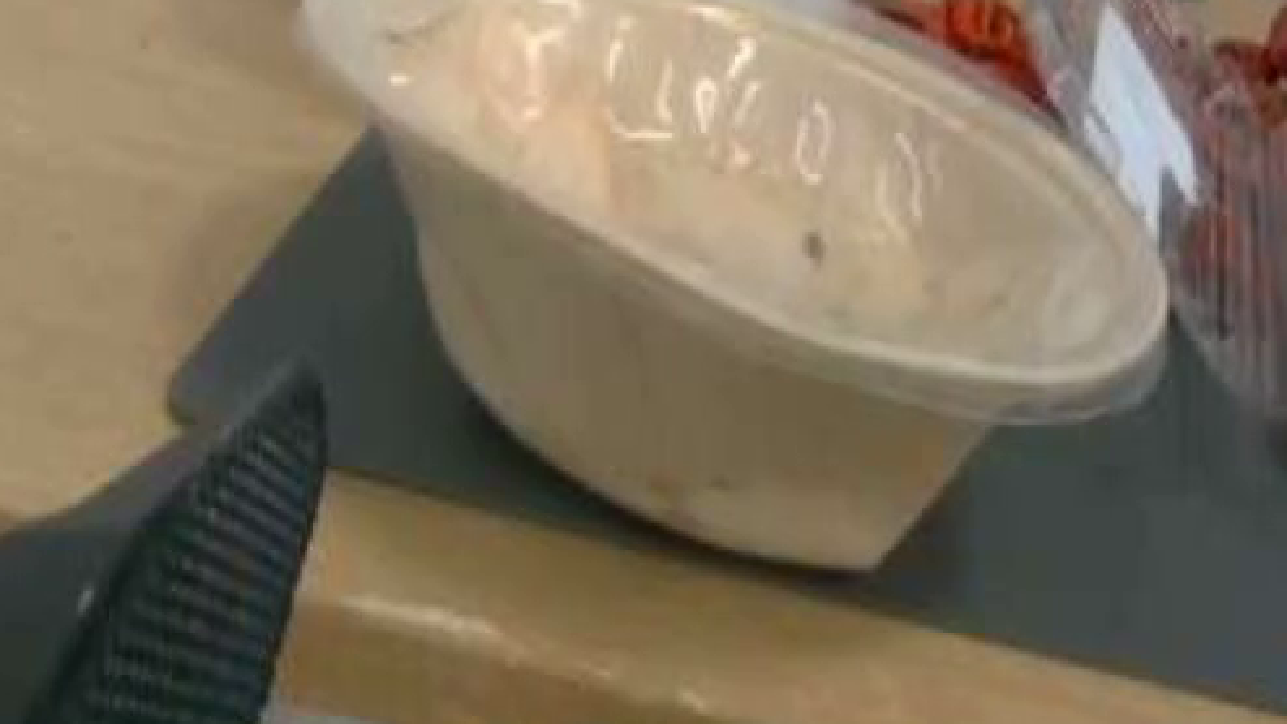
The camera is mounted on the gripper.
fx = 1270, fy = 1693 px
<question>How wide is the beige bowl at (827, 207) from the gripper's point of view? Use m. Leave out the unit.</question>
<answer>0.136</answer>
